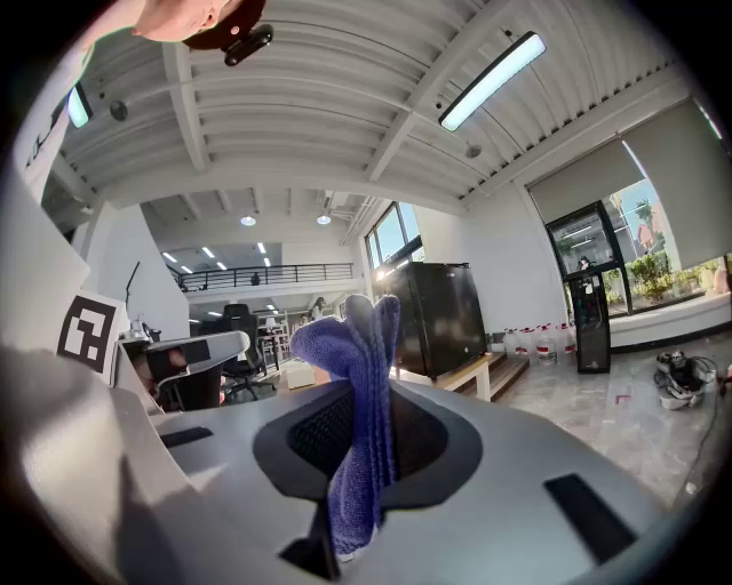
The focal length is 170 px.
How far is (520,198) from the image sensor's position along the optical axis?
196.6 centimetres

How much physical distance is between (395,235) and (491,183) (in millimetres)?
3614

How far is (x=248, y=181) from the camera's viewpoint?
4.714ft

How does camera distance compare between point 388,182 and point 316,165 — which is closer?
point 316,165

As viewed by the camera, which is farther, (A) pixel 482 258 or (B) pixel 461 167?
(A) pixel 482 258

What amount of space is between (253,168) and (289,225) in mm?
6090

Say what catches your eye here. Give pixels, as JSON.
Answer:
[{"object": "blue cloth", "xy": [356, 378]}]

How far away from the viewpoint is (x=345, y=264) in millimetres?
7897

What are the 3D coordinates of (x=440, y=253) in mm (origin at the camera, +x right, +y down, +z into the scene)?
(1515, -928, 3578)

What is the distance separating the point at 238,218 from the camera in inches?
226.09

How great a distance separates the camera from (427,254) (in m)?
3.94

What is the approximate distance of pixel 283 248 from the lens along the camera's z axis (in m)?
6.71

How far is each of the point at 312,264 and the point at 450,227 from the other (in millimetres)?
5736

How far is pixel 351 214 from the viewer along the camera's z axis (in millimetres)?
6778

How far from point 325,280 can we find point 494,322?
625.8 cm

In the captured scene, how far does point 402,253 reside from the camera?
528.3cm

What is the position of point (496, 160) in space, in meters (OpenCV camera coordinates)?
(1.857, -2.006, 1.828)
